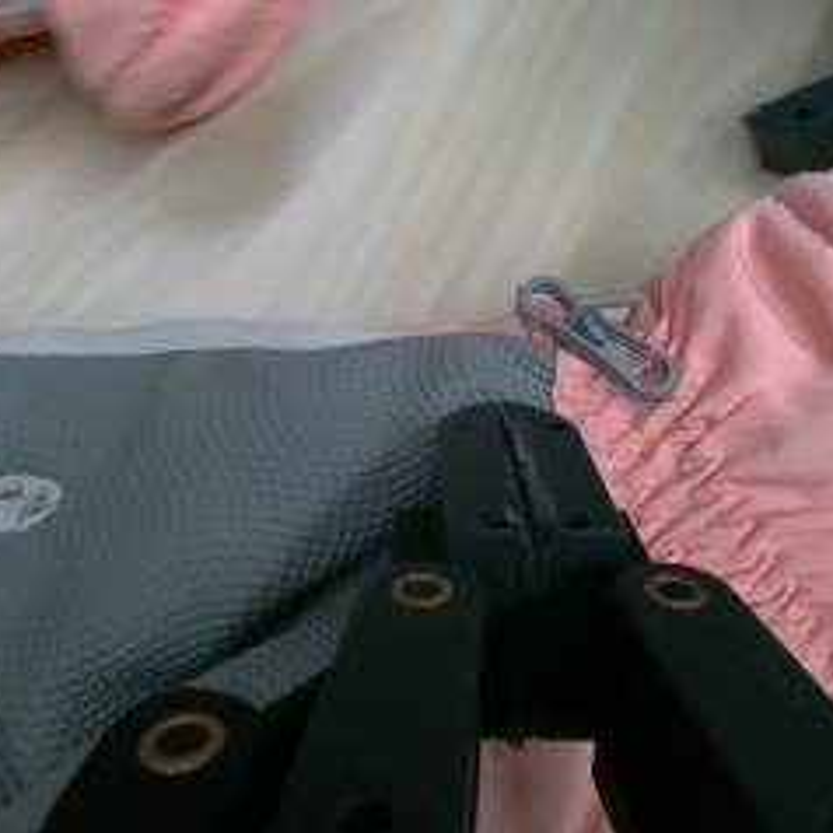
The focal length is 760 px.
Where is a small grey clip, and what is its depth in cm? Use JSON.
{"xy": [607, 341], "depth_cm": 14.5}
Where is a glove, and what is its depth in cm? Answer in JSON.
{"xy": [40, 460], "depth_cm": 11.5}
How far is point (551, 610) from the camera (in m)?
0.081
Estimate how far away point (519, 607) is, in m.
0.081
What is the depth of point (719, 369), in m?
0.143
